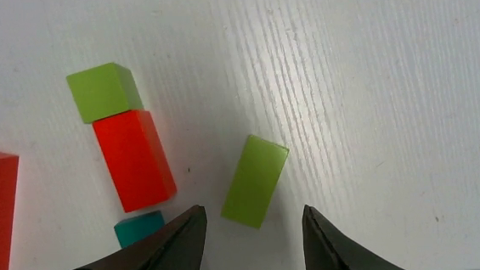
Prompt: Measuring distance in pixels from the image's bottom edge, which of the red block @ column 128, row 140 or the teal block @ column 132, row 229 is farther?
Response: The red block

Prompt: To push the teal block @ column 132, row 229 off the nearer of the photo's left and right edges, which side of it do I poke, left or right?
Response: Right

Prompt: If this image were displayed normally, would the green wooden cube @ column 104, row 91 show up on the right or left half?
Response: Left

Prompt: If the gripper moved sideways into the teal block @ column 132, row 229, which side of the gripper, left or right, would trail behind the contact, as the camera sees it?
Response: Right

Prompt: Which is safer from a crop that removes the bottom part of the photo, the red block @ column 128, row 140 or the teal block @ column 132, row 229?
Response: The red block

